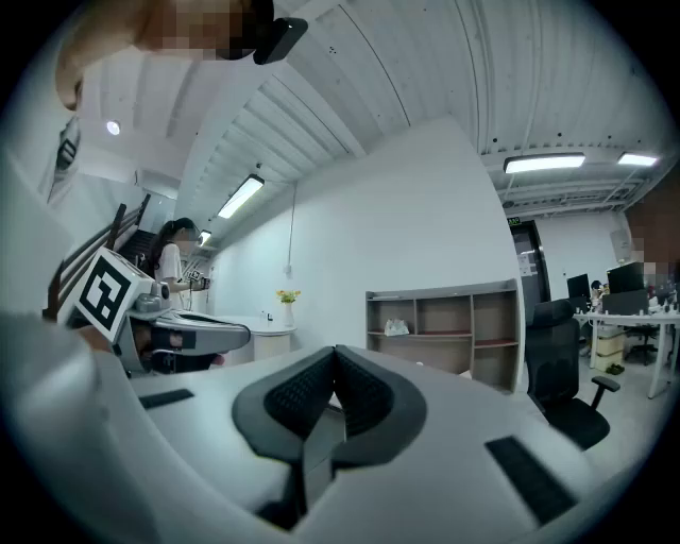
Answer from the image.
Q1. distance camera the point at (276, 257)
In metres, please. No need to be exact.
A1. The camera is 1.91 m from the point at (276, 257).

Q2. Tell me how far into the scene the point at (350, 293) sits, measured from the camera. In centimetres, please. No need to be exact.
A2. It's roughly 125 cm from the lens.

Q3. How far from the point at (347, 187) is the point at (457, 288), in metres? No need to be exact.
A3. Around 1.26 m, point to point.

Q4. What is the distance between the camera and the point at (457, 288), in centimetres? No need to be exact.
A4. Estimated at 82 cm.

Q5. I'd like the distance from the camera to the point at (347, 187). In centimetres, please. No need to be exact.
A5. That's 145 cm.

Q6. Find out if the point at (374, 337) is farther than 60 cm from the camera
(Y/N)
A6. Y.

